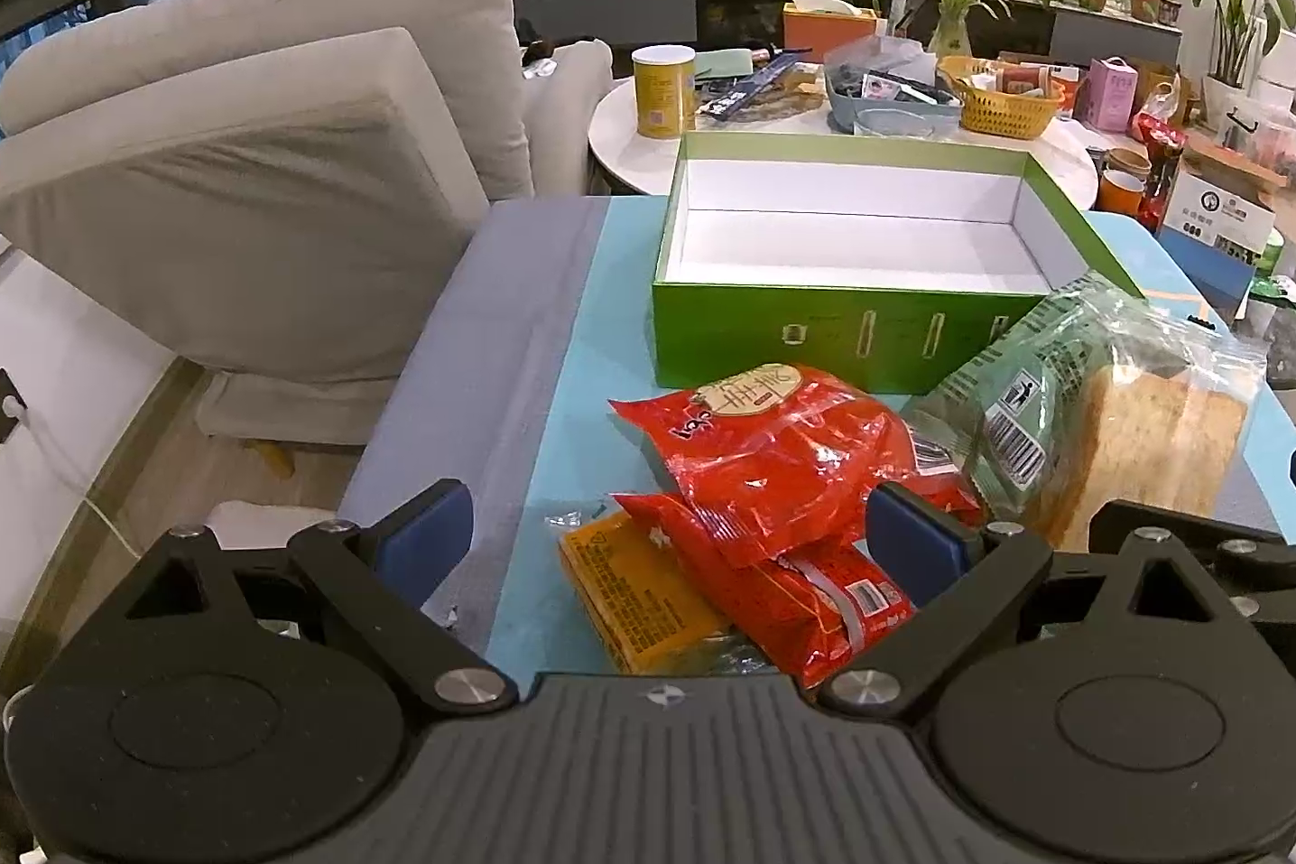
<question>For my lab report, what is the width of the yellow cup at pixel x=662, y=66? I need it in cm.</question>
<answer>Approximately 7.6 cm</answer>
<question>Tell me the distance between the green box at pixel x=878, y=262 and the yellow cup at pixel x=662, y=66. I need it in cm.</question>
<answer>Approximately 48.9 cm</answer>
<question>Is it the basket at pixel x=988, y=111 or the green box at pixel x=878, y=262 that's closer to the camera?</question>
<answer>The green box</answer>
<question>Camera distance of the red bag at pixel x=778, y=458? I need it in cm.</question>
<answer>Approximately 25.3 cm</answer>
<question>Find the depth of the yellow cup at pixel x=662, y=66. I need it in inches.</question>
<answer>Approximately 32.2 in</answer>
